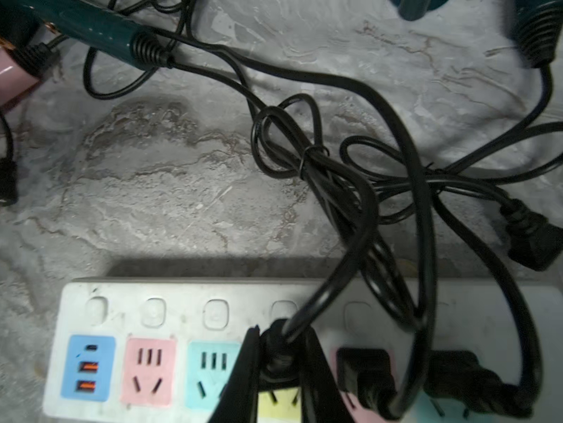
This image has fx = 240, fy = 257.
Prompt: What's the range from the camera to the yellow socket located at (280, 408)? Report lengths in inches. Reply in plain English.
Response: Relative to the camera, the yellow socket located at (280, 408) sits at a depth of 4.9 in.

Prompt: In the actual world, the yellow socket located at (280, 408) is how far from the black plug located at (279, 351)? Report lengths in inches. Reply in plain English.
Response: The black plug located at (279, 351) lies at a distance from the yellow socket located at (280, 408) of about 2.7 in.

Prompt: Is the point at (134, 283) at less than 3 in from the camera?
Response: no

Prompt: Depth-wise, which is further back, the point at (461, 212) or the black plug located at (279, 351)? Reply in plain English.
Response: Between the point at (461, 212) and the black plug located at (279, 351), the object deeper in the scene is the point at (461, 212).

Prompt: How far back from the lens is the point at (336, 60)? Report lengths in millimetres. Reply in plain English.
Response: The camera sees the point at (336, 60) at a depth of 199 mm.

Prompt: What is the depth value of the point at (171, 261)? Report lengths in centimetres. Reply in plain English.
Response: The point at (171, 261) lies at roughly 18.5 cm from the camera.

